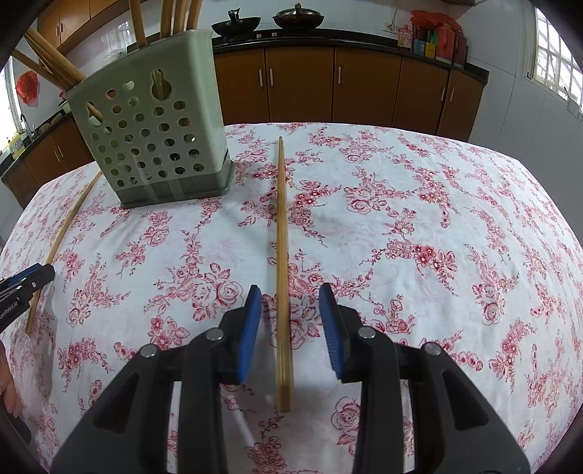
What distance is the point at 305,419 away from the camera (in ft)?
0.28

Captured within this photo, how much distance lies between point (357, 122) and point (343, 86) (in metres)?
0.26

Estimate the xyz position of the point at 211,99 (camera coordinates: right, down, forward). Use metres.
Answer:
(-0.062, -0.108, 0.143)

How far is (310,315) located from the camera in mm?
123

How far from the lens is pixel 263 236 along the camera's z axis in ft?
0.53

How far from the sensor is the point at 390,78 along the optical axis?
987mm

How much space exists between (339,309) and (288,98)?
4.359ft

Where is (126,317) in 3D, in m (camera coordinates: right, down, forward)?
(-0.113, 0.055, 0.117)

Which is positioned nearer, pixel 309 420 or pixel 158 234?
pixel 309 420

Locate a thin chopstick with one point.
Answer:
[58,239]

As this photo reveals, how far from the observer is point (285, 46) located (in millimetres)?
871

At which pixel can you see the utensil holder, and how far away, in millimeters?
(153, 135), 139 millimeters

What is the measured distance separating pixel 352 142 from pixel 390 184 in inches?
3.58

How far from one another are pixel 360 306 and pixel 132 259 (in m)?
0.17

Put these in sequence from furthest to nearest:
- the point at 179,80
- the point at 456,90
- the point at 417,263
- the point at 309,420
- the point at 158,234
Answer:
the point at 456,90 > the point at 158,234 > the point at 417,263 > the point at 179,80 > the point at 309,420

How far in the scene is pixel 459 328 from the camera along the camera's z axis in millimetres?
107

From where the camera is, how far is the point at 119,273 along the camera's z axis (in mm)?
140

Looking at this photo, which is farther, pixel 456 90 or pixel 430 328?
pixel 456 90

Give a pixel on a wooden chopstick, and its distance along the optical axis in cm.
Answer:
[281, 255], 14.8 cm

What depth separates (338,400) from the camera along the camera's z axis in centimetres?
9.1
